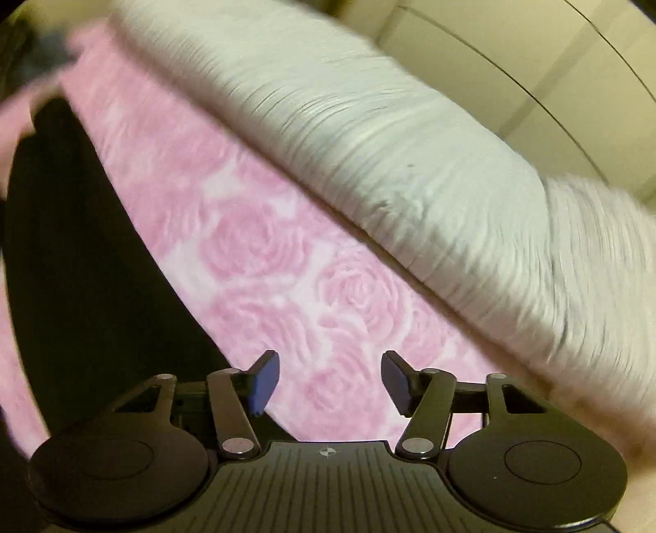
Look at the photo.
viewer distance to the white pillow at column 390, row 135	35cm
camera proximity point column 210, row 159 vs point column 321, row 63	Point column 210, row 159
point column 382, row 258 z distance from camera	35cm
point column 118, row 208 vs point column 289, row 447 farther	Point column 118, row 208
